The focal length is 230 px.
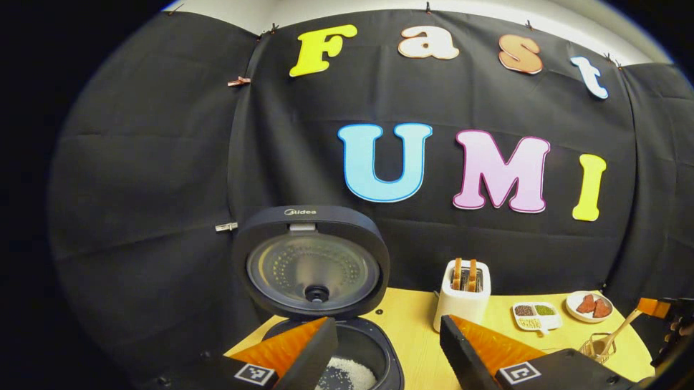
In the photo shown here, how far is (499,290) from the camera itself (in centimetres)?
62.3

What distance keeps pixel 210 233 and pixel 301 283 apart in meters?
0.646

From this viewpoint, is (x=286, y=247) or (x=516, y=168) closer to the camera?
(x=286, y=247)

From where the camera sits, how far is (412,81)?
0.703 meters

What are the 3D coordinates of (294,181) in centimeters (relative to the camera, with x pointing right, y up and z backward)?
(-19.8, 6.0, -84.6)

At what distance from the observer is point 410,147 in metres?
0.723

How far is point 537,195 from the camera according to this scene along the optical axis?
0.574 meters

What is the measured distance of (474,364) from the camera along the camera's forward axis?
0.060m

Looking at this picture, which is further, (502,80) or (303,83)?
(303,83)

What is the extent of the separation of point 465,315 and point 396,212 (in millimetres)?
435

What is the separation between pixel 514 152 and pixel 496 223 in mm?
284

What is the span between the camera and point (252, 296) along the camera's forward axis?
333 mm

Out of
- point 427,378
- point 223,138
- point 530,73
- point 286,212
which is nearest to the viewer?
point 286,212

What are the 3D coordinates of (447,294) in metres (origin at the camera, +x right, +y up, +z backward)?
(0.221, -0.253, -0.430)

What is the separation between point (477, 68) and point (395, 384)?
3.321 feet

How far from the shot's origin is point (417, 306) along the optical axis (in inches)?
23.56

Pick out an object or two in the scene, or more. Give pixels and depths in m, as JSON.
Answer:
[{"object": "rice cooker", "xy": [364, 348], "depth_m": 0.315}]

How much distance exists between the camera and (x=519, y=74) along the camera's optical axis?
555mm
